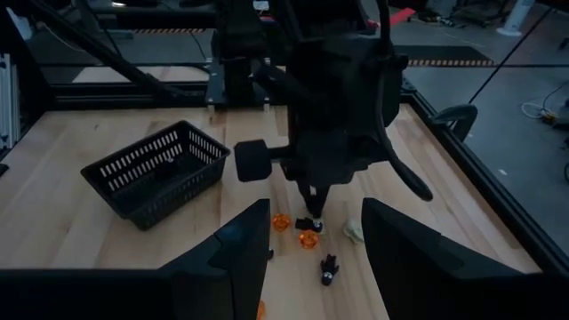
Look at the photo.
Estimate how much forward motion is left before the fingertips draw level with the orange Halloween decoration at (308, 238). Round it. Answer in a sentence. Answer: Moving straight along its axis, the tool tip reaches the level of the orange Halloween decoration at (308, 238) after 21 centimetres.
